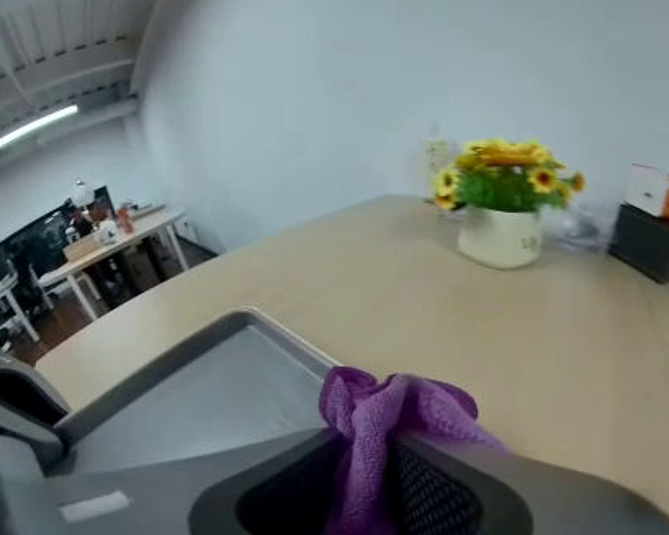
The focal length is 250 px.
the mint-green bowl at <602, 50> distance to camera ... no mint-green bowl visible
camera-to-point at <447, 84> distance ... 0.572 metres
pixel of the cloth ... <375, 501>
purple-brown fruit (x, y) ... not in frame
